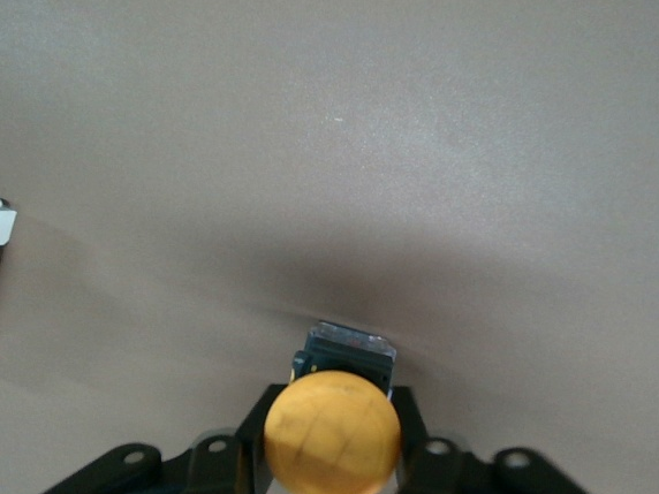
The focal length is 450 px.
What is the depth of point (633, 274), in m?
0.193
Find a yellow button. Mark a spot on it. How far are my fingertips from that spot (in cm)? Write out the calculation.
Where the fingertips would meet: at (342, 412), depth: about 16.4 cm
Yellow button: at (331, 427), depth: about 12.5 cm
Ahead = object depth - fingertip depth = 12.5 - 16.4 = -3.9 cm
Right of the fingertips: about -0.1 cm
Down from the fingertips: about -1.0 cm
Distance = sqrt(ahead^2 + right^2 + down^2) = sqrt((-3.9)^2 + (-0.1)^2 + (-1.0)^2) = 4.0 cm
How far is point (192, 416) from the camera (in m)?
0.210
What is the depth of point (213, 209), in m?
0.200
